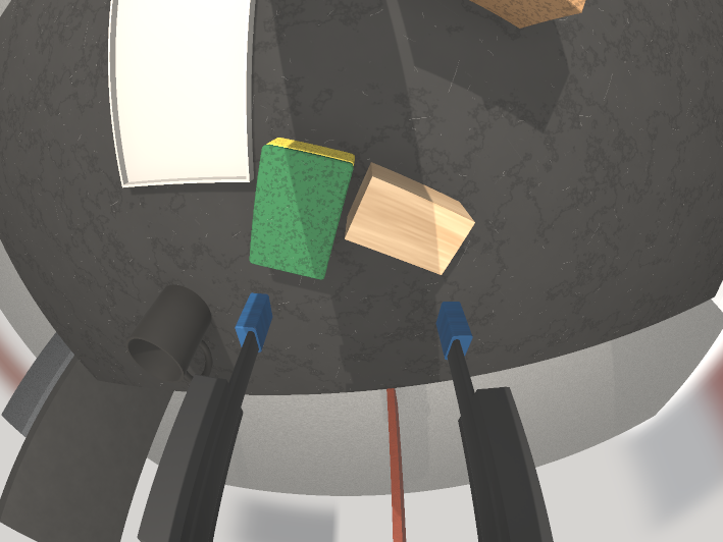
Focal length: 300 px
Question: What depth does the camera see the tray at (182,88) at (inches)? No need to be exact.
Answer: 7 in

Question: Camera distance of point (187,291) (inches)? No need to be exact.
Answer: 12 in

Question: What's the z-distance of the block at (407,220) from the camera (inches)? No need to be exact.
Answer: 9 in

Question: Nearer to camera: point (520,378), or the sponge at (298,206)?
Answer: The sponge at (298,206)

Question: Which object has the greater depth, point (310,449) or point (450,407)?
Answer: Point (310,449)

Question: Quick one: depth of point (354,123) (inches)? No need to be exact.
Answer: 9 in

